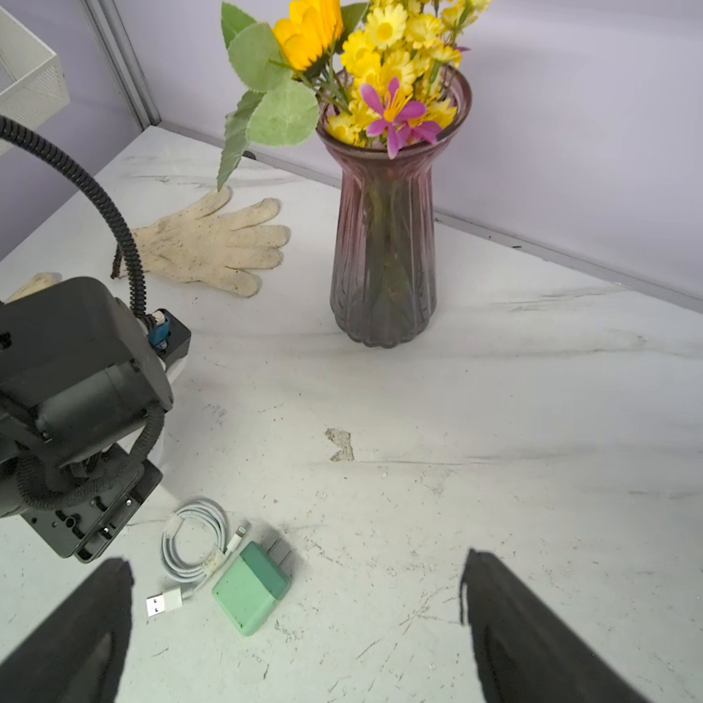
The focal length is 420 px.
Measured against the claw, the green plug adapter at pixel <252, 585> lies left.
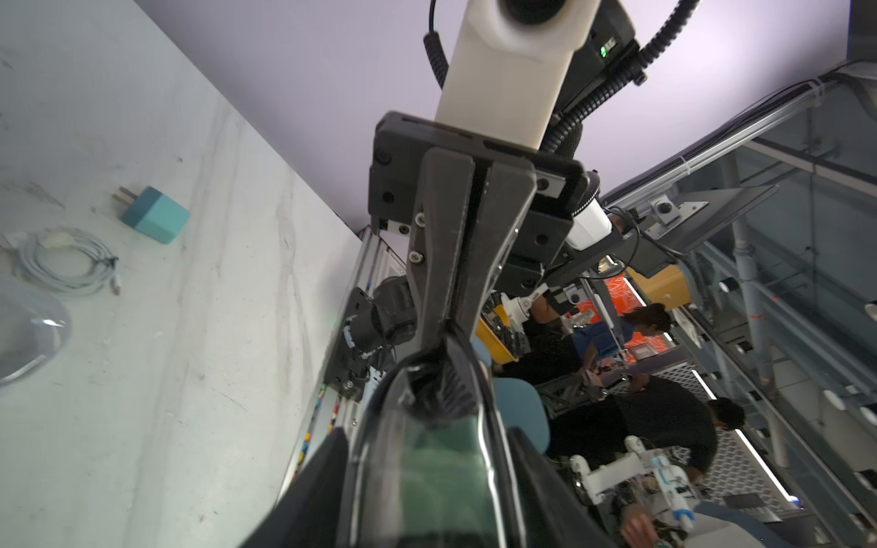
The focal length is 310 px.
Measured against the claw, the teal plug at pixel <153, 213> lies left.
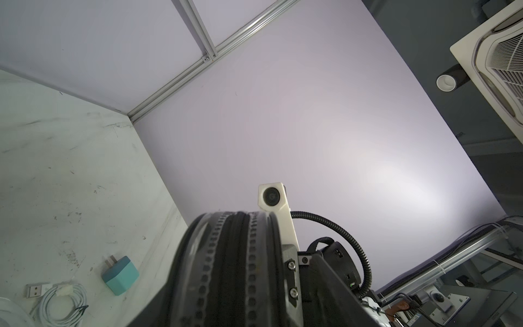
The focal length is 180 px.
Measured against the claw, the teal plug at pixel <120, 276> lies left.
